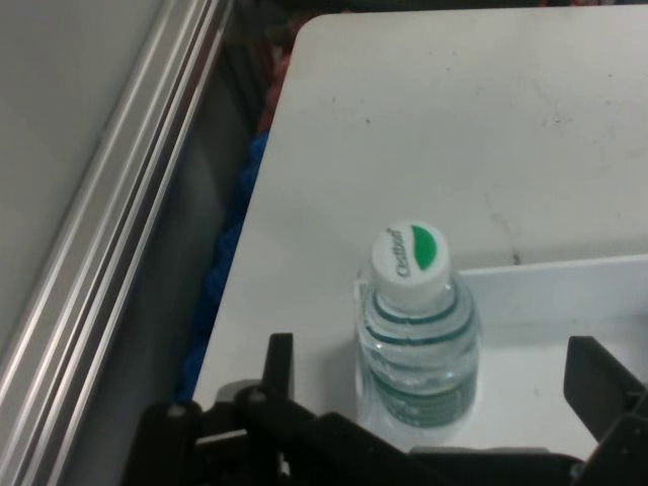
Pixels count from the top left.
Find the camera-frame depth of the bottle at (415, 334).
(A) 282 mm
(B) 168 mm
(A) 282 mm
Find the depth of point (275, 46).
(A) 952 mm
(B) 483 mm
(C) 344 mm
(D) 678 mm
(A) 952 mm
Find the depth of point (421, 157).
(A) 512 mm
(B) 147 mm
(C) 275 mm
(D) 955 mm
(A) 512 mm
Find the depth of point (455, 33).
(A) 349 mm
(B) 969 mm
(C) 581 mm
(C) 581 mm
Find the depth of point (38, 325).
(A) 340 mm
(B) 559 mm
(B) 559 mm
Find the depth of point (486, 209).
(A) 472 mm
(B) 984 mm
(A) 472 mm
